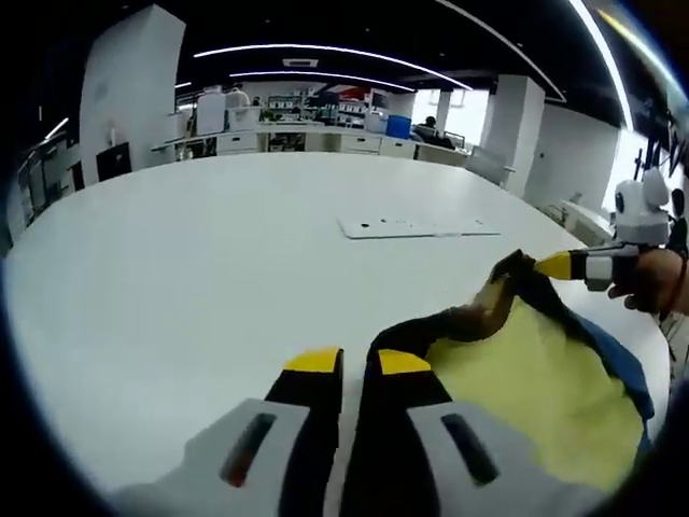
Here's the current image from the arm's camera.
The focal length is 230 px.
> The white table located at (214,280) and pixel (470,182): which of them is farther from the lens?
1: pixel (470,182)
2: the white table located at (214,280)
1: pixel (470,182)
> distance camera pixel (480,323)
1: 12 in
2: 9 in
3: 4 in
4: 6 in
4: 6 in
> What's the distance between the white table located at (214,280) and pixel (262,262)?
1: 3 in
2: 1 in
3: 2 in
3: 2 in
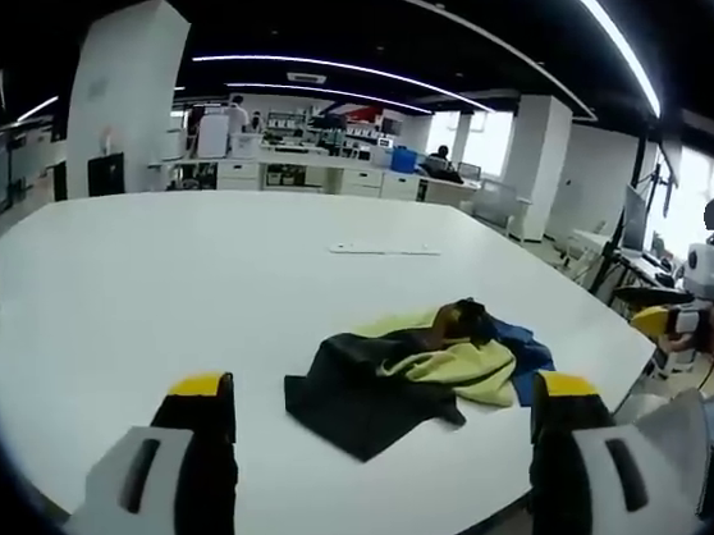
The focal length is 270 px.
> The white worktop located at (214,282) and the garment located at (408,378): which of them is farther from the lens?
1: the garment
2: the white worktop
2: the white worktop
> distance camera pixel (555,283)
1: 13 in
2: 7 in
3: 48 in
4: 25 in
4: 25 in
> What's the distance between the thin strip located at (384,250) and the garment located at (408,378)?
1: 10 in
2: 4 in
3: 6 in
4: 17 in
4: 17 in
